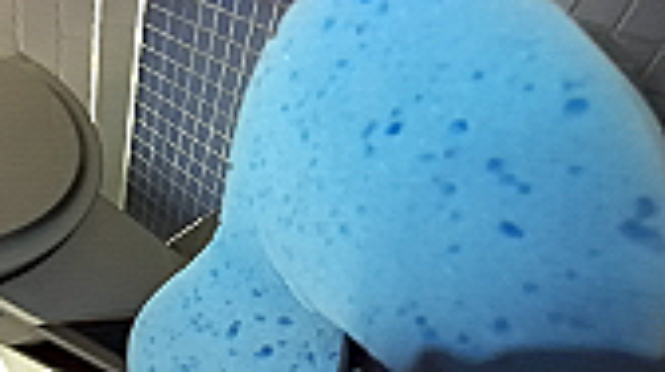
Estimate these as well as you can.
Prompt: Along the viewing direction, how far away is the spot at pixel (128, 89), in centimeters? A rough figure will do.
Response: Around 98 centimeters.

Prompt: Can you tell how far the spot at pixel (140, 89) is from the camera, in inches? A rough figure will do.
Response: Around 38 inches.

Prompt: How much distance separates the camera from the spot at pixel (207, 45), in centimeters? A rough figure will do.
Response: Around 79 centimeters.

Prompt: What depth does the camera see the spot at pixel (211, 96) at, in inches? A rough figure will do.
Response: Around 32 inches.

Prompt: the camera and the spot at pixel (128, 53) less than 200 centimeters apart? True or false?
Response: True.

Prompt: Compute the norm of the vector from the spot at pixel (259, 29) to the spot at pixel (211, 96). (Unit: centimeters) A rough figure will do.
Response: Around 21 centimeters.

